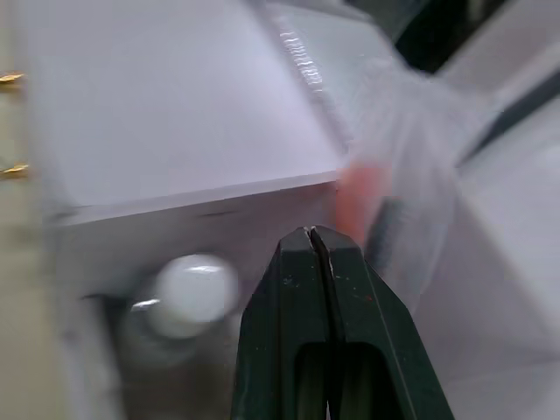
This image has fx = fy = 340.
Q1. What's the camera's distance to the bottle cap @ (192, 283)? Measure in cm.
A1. 10.0 centimeters

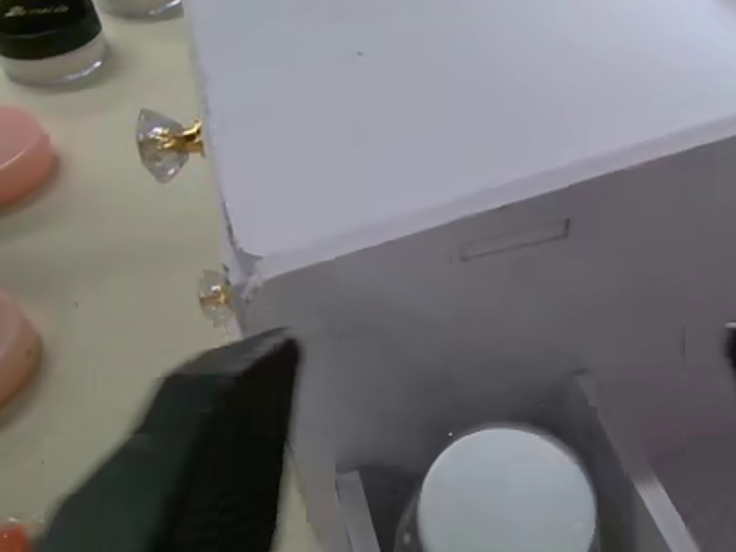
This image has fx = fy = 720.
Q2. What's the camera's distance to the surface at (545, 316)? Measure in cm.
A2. 12.9 centimeters

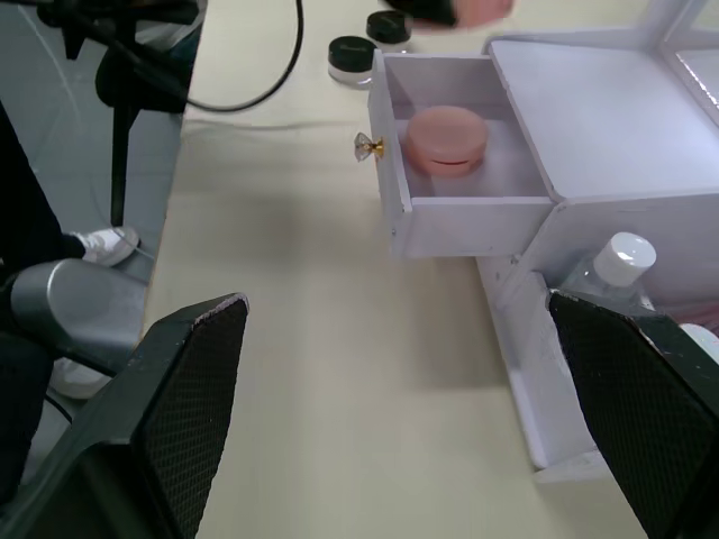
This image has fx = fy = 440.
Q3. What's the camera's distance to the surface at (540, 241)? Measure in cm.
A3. 24.4 centimeters

